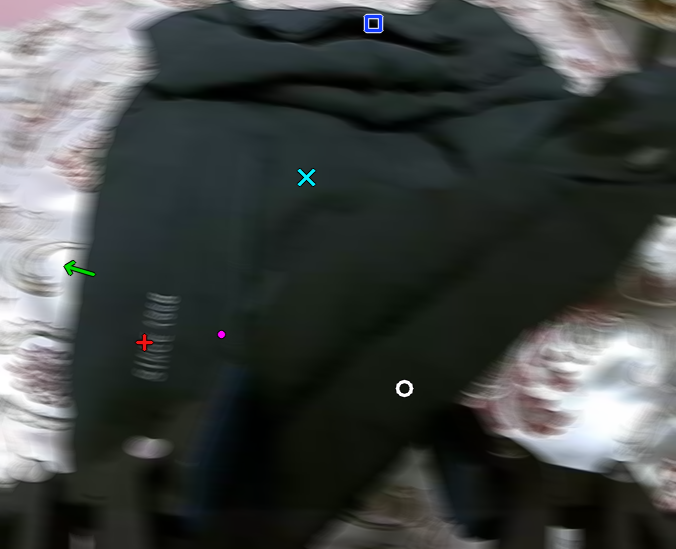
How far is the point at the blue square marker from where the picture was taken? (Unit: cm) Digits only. 40.0
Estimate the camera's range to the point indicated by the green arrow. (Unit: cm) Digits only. 22.0
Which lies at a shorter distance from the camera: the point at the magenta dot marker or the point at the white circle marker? point at the white circle marker
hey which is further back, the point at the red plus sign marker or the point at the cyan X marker point at the cyan X marker
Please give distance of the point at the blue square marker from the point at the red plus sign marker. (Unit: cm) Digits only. 41.0
